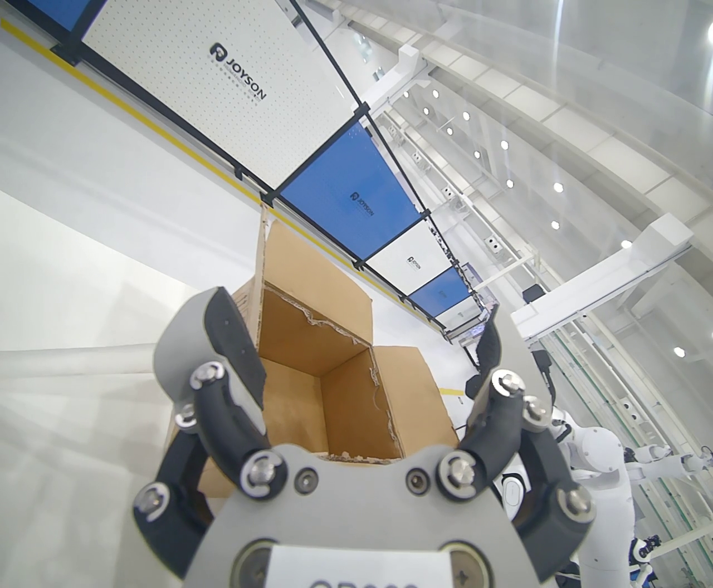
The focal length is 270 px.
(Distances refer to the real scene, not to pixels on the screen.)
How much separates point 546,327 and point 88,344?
6446mm

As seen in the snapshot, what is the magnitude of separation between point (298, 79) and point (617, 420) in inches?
327.25

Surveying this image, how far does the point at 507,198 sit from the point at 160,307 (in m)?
7.795

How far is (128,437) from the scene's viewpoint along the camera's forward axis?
28.9cm

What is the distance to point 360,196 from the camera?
8.756 ft

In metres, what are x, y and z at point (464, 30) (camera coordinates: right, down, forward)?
(2.159, -5.583, 5.234)

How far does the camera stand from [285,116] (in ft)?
6.264

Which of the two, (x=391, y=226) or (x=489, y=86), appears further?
(x=489, y=86)

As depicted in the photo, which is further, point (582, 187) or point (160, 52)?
point (582, 187)

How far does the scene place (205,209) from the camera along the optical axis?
160.4cm

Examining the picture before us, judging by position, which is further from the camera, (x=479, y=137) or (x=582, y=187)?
(x=479, y=137)

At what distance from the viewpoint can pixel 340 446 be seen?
0.521 metres

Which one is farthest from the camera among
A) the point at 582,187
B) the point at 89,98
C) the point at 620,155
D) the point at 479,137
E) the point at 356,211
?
the point at 479,137

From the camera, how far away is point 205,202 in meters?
1.637

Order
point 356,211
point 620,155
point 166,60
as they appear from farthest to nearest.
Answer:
1. point 620,155
2. point 356,211
3. point 166,60

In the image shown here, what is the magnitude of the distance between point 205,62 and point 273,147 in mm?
642

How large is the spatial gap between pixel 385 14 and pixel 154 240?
8.684 meters

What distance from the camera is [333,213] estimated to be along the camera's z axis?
107.10 inches

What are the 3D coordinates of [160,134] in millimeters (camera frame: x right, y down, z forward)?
(-1290, -1024, 1618)

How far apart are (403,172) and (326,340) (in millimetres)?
2499

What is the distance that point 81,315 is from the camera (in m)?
0.314

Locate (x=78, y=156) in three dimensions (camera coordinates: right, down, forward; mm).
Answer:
(-1248, -606, 1070)

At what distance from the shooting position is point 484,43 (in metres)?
5.079
